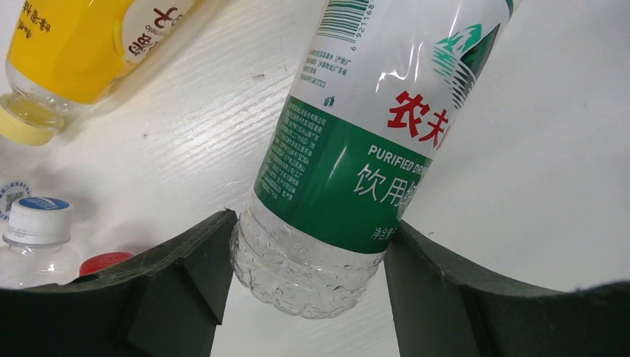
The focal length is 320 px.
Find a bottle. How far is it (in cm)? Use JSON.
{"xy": [390, 68], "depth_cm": 9.2}
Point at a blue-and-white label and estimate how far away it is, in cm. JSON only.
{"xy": [44, 204], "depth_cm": 19.8}
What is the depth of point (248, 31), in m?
0.21
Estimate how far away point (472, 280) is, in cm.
7.2
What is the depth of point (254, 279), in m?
0.12
